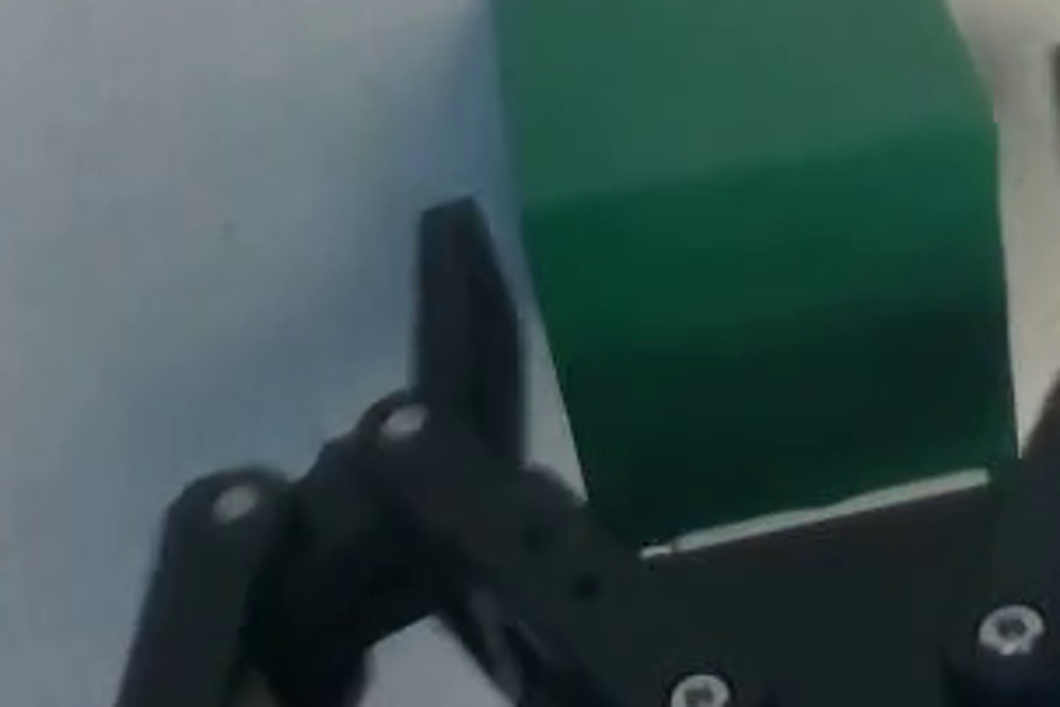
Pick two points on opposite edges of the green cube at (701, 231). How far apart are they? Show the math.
Real span ≈ 4.6 cm
Edges: (528, 268), (993, 169)
Span in the image = sqrt((993 - 528)^2 + (268 - 169)^2) = 475 px
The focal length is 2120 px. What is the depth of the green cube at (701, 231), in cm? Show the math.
Depth = focal length * real span / span in the image = 2120 * 4.6 / 475 = 20.5 cm
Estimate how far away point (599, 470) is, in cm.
22.7
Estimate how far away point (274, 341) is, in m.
0.28
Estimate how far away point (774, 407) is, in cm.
22.3
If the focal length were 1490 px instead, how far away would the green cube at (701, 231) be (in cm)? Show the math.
Depth = focal length * real span / span in the image = 1490 * 4.6 / 475 = 14.4 cm
